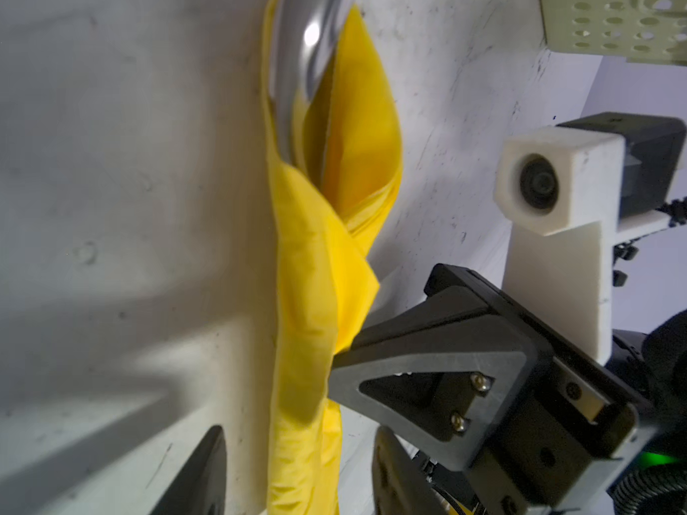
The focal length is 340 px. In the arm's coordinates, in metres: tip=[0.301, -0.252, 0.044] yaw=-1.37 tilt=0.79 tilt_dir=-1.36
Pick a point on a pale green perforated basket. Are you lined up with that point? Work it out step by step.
Pale green perforated basket: at (616, 7)
Spot straight below the gripper: (277, 427)
Gap right in the picture ≈ 0.234 m
Gap up in the picture ≈ 0.120 m
Picture right, in the arm's axes = (cos(yaw), sin(yaw)) = (cos(-1.37), sin(-1.37)) = (0.199, -0.980)
Picture up, in the arm's axes = (-sin(yaw), cos(yaw)) = (0.980, 0.199)
Move = gap right · picture right + gap up · picture up = 0.234 · (0.199, -0.980) + 0.120 · (0.980, 0.199) = (0.164, -0.205) m
New position = tip + move = (0.301, -0.252) + (0.164, -0.205) = (0.465, -0.457) m
Length of the move = √(0.164² + (-0.205)²) = 0.263 m
Lined up (within 0.02 m)? 0.263 ≥ 0.02, so no
